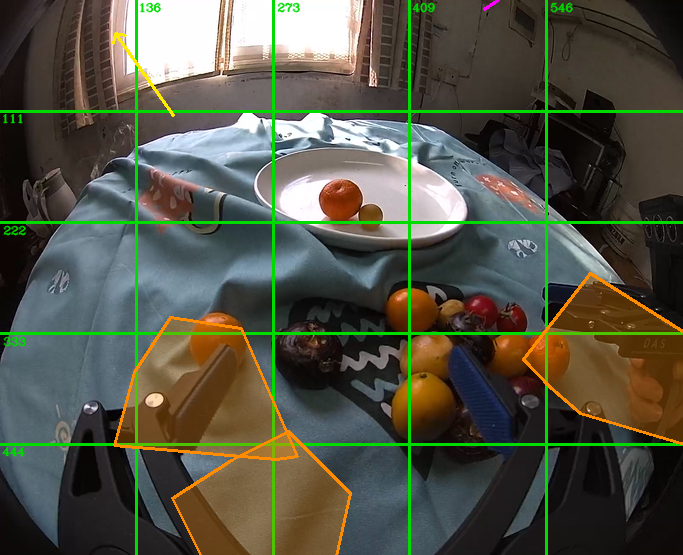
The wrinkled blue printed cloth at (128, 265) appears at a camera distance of 18.9 centimeters.
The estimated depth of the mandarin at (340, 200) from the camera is 26.0 centimeters.
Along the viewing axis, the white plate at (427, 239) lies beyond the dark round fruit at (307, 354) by 7.1 centimeters.
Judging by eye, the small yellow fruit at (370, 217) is 25.8 centimeters from the camera.
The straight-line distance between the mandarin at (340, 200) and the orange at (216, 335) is 17.8 centimeters.
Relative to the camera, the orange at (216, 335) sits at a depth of 14.1 centimeters.
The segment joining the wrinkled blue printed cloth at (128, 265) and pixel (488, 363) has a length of 31.2 centimeters.
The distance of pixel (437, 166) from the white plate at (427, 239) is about 29.6 centimeters.
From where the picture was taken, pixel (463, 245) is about 27.4 centimeters away.
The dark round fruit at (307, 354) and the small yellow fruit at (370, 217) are 15.9 centimeters apart.
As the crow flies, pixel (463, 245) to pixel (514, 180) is 39.2 centimeters.
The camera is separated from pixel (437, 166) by 43.9 centimeters.
